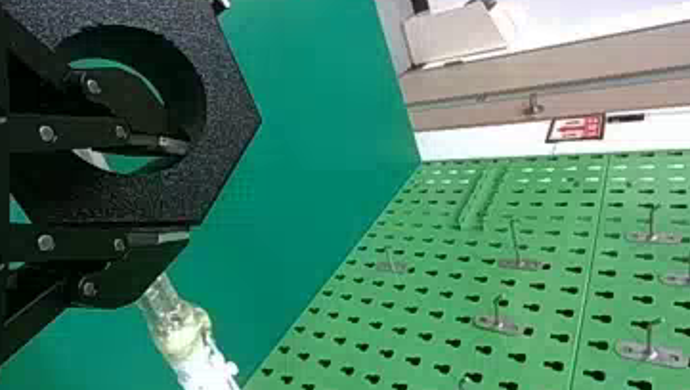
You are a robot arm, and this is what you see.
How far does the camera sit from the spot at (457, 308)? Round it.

Close to 72 centimeters.

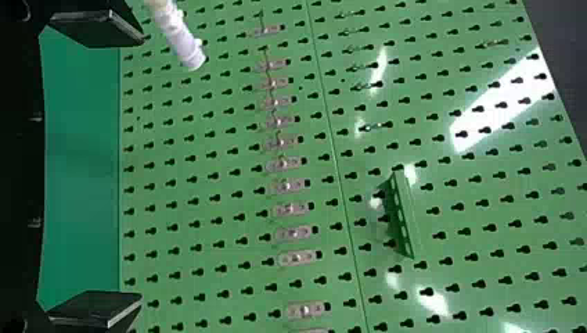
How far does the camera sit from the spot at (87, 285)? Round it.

Close to 56 centimeters.

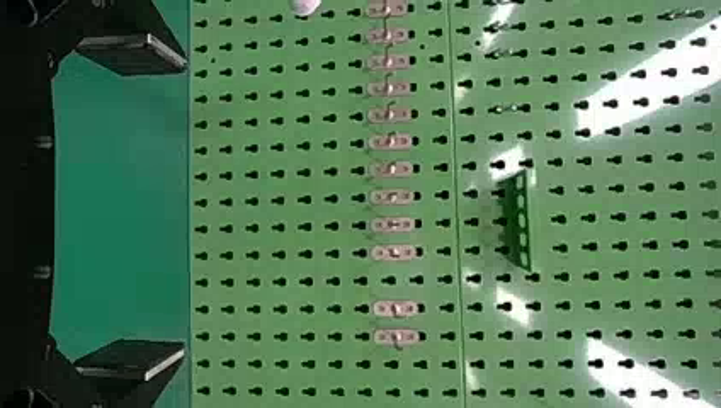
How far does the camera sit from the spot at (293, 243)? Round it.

Close to 68 centimeters.

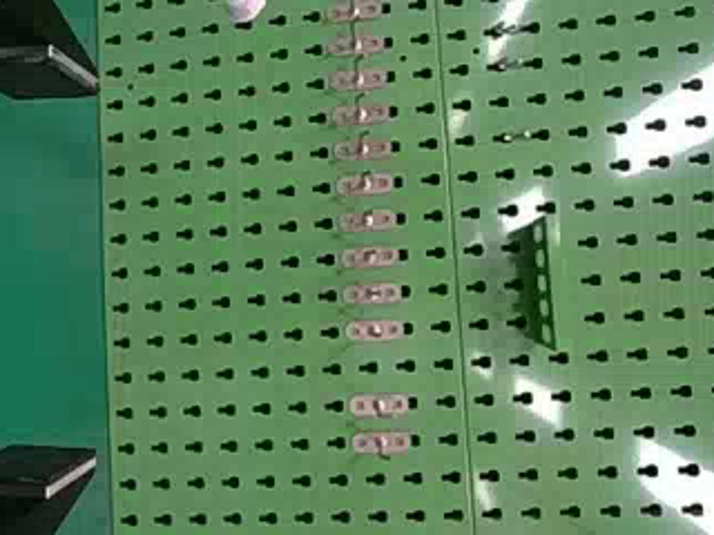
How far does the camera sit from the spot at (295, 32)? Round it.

Close to 69 centimeters.

